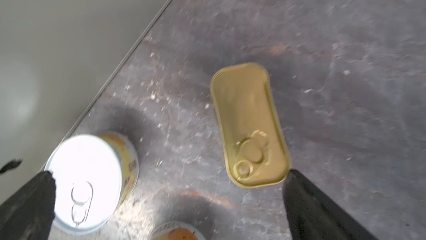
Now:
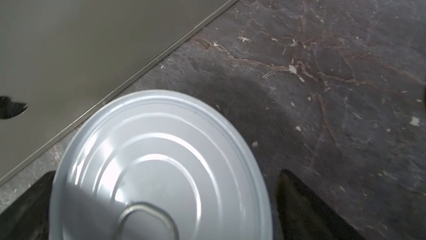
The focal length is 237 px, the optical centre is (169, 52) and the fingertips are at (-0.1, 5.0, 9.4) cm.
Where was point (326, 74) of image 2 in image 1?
[168, 93]
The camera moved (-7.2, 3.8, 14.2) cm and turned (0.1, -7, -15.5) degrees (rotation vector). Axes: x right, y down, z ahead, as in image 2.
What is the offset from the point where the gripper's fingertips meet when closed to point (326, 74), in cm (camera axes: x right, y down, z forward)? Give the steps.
In image 1: (168, 93)
Lens distortion: small
Without the rotation = (168, 93) rotated by (-0.1, 7, 15.5) degrees = (186, 96)
Disparity in x = 186 - 326 = -140 px
Pixels from centre = 186 - 169 = 17 px
Depth = (focal length * move right - pixels from centre * move ahead) / disparity = (237 * (-7.2) - 17 * 14.2) / (-140) = (-1706.4 - 241.4) / (-140) = -1947.8 / (-140) = 13.9 cm
Right of the camera = (x - centre x) * depth / focal length = (326 - 169) * 13.9 / 237 = 9.2 cm
Down from the camera = (y - centre y) * depth / focal length = (74 - 52) * 13.9 / 237 = 1.3 cm
From the fingertips = (right, down, depth) - fingertips = (9.2, 1.3, 13.9) - (-0.1, 5.0, 9.4) = (9.3, -3.7, 4.5) cm
Would closing now pinch that exact spot? no
